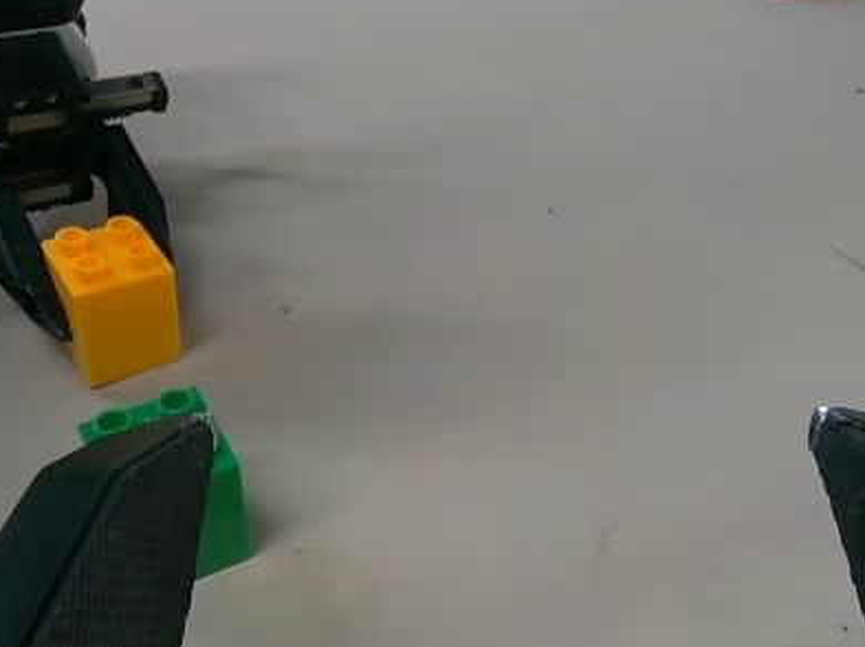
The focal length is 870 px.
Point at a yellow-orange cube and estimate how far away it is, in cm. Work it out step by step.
Position in the image: (117, 284)
Edge pixels: (100, 230), (139, 372)
Span in the image = √((139 - 100)² + (372 - 230)²) = 147 px
Actual span ≈ 4.5 cm
Distance from the camera = focal length · actual span / span in the image = 870 · 4.5 / 147 = 26.6 cm
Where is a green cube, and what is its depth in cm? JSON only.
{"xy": [225, 544], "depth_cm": 21.4}
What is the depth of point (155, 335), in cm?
26.9
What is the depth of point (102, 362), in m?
0.263
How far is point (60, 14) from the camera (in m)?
0.262
